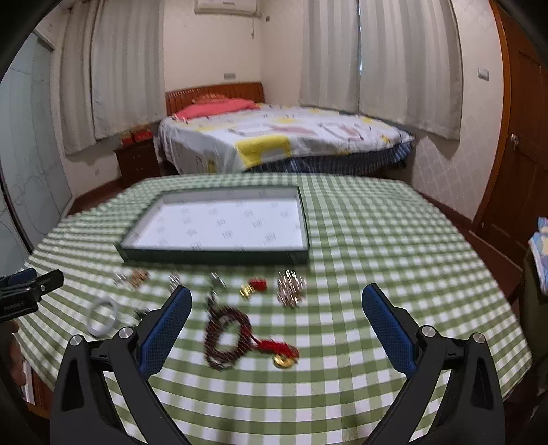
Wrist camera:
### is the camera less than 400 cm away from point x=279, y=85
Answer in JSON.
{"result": true}

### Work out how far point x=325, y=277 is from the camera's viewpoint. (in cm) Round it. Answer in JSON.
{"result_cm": 28}

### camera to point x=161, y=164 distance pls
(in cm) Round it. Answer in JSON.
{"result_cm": 221}

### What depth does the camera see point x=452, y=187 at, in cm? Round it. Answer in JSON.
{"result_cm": 118}

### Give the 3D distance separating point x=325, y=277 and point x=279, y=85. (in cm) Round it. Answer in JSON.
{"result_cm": 276}

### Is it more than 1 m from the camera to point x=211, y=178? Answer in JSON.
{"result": false}

